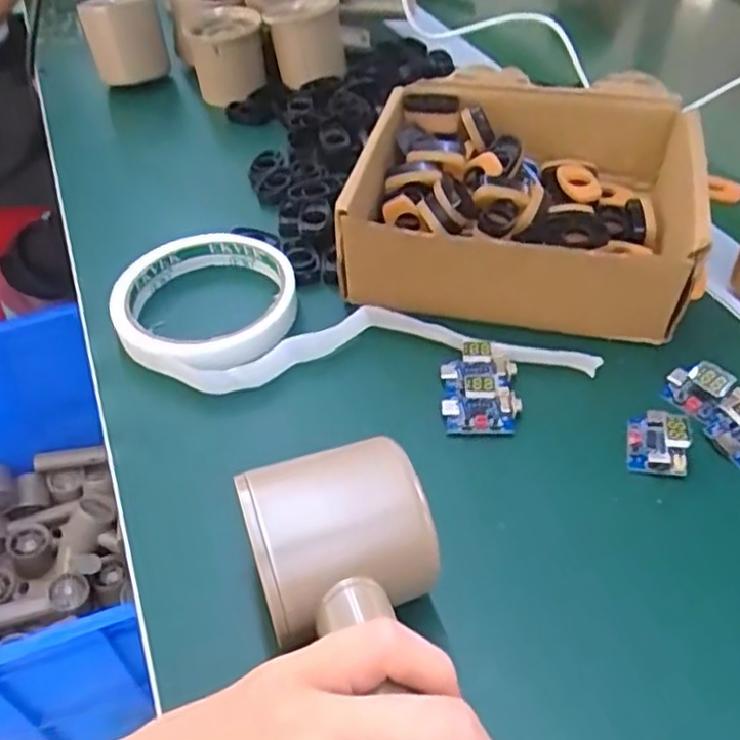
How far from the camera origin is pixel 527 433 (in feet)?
1.00

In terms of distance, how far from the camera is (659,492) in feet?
0.92

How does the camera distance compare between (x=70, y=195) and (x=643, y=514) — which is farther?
(x=70, y=195)

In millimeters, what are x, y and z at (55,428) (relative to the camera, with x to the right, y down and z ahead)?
(-457, 86, 1029)

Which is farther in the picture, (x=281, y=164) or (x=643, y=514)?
(x=281, y=164)

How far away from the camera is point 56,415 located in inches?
39.96

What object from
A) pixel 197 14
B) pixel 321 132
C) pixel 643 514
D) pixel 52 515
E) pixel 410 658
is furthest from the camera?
pixel 52 515

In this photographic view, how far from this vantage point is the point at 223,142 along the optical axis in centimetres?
52.4

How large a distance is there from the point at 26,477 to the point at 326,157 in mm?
807

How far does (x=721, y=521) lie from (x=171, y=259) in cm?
28.9

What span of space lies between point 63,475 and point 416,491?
3.096ft

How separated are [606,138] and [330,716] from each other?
364 mm

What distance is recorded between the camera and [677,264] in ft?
1.00

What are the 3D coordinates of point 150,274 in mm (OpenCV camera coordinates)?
(-116, -51, 375)

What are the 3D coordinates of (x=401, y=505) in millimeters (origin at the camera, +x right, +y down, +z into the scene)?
(10, 45, 234)

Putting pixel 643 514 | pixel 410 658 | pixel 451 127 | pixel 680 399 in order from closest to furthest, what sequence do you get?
pixel 410 658 < pixel 643 514 < pixel 680 399 < pixel 451 127

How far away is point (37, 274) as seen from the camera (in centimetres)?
100.2

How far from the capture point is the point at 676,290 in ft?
1.02

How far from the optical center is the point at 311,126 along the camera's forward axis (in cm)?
47.4

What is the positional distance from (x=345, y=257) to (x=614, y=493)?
16.3cm

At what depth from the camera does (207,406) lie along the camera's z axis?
1.077 feet

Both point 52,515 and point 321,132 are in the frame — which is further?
point 52,515

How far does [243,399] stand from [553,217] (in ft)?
0.63
